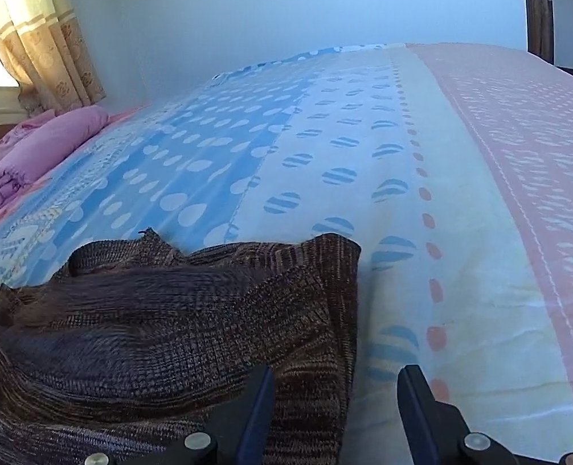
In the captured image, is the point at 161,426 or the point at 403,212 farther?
the point at 403,212

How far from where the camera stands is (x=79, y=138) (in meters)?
1.068

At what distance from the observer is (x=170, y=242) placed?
28.7cm

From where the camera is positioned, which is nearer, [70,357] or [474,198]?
[70,357]

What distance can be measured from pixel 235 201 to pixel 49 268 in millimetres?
254

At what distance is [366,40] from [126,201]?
5.741ft

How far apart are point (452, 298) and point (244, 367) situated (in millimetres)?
110

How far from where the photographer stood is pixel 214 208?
306 millimetres

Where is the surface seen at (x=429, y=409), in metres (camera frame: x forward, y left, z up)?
(0.078, -0.037, -0.047)

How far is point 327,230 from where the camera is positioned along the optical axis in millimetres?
235

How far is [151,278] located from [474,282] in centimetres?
19.4

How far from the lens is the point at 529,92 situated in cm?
40.8

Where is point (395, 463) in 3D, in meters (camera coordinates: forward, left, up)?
(0.106, -0.039, -0.086)

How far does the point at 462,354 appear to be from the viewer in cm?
13.7

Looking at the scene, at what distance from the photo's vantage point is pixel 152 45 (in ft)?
6.149

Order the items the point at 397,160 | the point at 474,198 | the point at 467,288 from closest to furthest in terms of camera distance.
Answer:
the point at 467,288 → the point at 474,198 → the point at 397,160

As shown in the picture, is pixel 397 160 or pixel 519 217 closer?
pixel 519 217

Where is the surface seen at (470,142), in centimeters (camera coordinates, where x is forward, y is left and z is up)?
(29.8, -17.4, 9.4)

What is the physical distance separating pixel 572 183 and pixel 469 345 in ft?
0.632

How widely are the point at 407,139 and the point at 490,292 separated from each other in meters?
0.209

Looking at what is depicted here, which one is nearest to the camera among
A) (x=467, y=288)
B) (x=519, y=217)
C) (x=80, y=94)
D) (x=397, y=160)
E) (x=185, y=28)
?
(x=467, y=288)

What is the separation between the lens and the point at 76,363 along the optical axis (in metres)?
0.167

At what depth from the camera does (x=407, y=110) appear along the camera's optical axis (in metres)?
0.397
